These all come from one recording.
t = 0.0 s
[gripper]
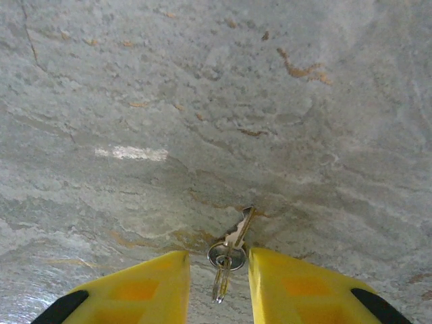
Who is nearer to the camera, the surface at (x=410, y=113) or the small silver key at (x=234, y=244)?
The surface at (x=410, y=113).
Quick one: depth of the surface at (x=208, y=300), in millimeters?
111 millimeters.
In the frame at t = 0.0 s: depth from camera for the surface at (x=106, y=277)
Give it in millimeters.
72 millimeters.
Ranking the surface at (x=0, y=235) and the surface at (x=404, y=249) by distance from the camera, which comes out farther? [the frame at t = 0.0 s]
The surface at (x=0, y=235).
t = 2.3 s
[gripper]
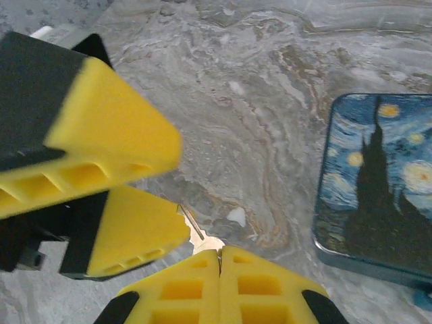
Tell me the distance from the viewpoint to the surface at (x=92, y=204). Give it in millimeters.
159 millimeters.
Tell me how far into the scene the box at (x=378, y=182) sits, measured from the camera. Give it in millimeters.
174 millimeters.
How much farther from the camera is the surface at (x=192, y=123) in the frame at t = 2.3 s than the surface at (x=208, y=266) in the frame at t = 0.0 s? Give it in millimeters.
252 millimeters.
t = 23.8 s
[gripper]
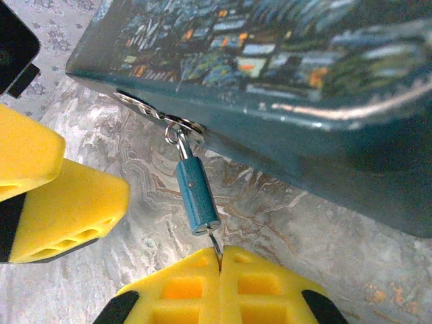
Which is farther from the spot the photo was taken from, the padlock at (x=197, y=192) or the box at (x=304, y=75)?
The padlock.
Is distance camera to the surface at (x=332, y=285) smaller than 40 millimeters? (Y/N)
N.
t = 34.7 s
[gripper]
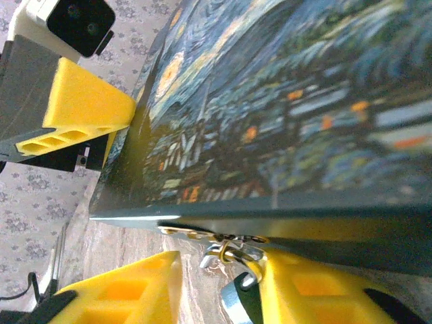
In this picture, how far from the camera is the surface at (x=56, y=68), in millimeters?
121 millimeters.
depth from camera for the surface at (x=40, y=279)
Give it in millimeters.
650 millimeters.
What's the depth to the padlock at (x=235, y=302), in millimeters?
92 millimeters.
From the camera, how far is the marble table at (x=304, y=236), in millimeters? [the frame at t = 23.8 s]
100 millimeters.
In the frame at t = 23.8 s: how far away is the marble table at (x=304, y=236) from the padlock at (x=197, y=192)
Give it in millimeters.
45 millimeters.
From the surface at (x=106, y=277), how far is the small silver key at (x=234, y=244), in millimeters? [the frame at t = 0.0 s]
43 millimeters.
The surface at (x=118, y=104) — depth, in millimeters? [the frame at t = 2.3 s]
78 millimeters.
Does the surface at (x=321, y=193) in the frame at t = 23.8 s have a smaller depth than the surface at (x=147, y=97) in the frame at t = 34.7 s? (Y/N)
Y.
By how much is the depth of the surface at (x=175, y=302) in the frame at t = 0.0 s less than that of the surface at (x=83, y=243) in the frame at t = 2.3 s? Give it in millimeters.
79 millimeters.
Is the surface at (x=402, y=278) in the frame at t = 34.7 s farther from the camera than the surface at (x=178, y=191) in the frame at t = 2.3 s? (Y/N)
N.
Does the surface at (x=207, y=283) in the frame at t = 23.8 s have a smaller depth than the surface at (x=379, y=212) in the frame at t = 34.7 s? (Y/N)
N.
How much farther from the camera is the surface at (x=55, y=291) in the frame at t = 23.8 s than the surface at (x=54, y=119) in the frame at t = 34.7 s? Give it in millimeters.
89 millimeters.
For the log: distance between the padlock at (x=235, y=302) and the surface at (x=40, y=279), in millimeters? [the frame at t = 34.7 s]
755 millimeters.
